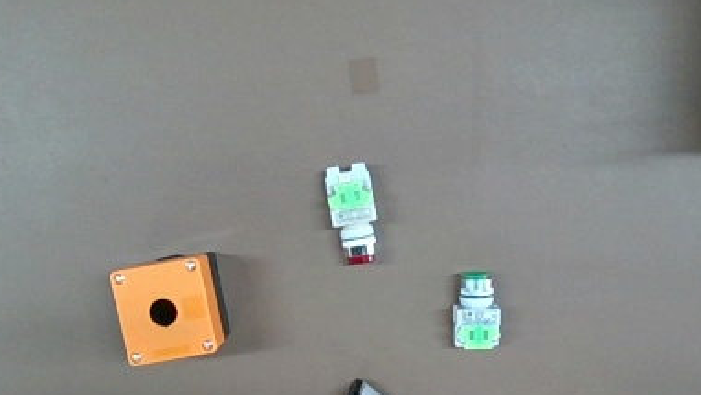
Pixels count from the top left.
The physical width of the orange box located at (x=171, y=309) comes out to 80 millimeters.
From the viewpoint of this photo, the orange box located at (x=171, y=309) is 561 millimeters away.
